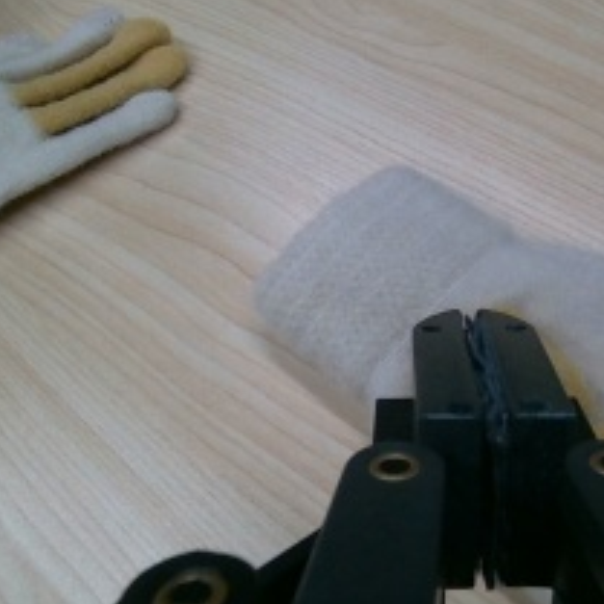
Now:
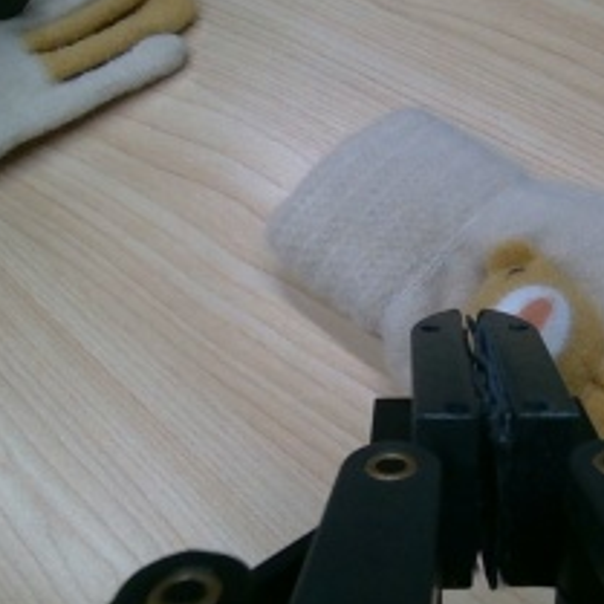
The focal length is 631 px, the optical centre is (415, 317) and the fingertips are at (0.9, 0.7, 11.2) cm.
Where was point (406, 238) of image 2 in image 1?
[390, 304]
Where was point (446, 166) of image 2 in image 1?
[431, 227]
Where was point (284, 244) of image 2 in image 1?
[271, 308]
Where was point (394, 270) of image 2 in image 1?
[378, 336]
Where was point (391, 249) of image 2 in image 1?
[375, 316]
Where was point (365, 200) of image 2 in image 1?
[350, 265]
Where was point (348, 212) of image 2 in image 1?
[333, 277]
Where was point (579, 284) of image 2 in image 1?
[564, 349]
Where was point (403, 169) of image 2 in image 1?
[388, 231]
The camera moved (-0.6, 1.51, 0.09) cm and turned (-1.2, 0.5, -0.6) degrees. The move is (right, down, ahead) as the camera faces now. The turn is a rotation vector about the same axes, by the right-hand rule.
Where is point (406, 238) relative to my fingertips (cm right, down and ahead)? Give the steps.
In image 1: (390, 304)
Lens distortion: small
With the camera's turn undone = (390, 304) rotated by (1.2, -0.5, 0.6) degrees = (385, 290)
Parallax in y = 290 - 238 = 52 px
Pixels from centre = 290 - 317 = -27 px
Depth = (focal length · move down - pixels from centre · move ahead) / parallax = (631 · 1.51 - (-27) · 0.09) / 52 = (952.81 - (-2.43)) / 52 = 955.24 / 52 = 18.4 cm
Right of the camera = (x - centre x) · depth / focal length = (406 - 415) · 18.4 / 631 = -0.3 cm
Down from the camera = (y - centre y) · depth / focal length = (238 - 317) · 18.4 / 631 = -2.3 cm
Offset = (right, down, depth) - fingertips = (-0.3, -2.3, 18.4) - (0.9, 0.7, 11.2) = (-1.2, -3.0, 7.2) cm
Would closing now pinch that exact spot? no
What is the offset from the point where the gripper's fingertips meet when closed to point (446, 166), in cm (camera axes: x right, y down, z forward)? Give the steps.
In image 1: (431, 227)
Lens distortion: small
With the camera's turn undone = (431, 227) rotated by (1.2, -0.5, 0.6) degrees = (427, 214)
Parallax in y = 214 - 166 = 48 px
Pixels from centre = 214 - 317 = -103 px
Depth = (focal length · move down - pixels from centre · move ahead) / parallax = (631 · 1.51 - (-103) · 0.09) / 48 = (952.81 - (-9.27)) / 48 = 962.08 / 48 = 20.0 cm
Right of the camera = (x - centre x) · depth / focal length = (446 - 415) · 20.0 / 631 = 1.0 cm
Down from the camera = (y - centre y) · depth / focal length = (166 - 317) · 20.0 / 631 = -4.8 cm
Offset = (right, down, depth) - fingertips = (1.0, -4.8, 20.0) - (0.9, 0.7, 11.2) = (0.1, -5.5, 8.8) cm
Would closing now pinch that exact spot? no
